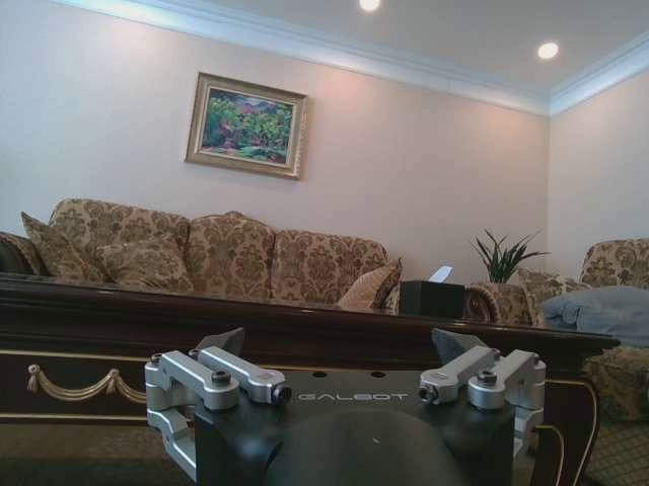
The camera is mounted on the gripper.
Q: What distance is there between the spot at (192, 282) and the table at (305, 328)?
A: 182cm
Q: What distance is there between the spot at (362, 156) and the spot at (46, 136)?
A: 218cm
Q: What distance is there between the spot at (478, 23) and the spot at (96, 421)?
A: 324cm
